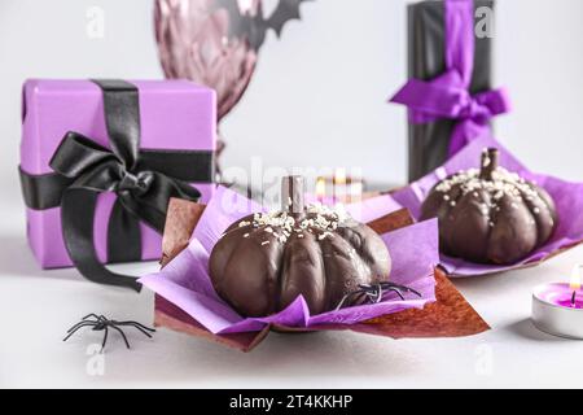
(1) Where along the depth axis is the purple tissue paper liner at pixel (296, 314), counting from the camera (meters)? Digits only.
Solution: 0.632
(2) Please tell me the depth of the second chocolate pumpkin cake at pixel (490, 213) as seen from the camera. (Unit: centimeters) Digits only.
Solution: 76.7
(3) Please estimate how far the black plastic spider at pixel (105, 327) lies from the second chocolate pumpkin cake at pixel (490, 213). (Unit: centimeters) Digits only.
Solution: 22.1
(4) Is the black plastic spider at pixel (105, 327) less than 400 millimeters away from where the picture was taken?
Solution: nope
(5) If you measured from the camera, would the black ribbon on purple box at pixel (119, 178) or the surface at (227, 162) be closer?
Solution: black ribbon on purple box at pixel (119, 178)
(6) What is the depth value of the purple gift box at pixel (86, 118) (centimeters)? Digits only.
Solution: 79.0
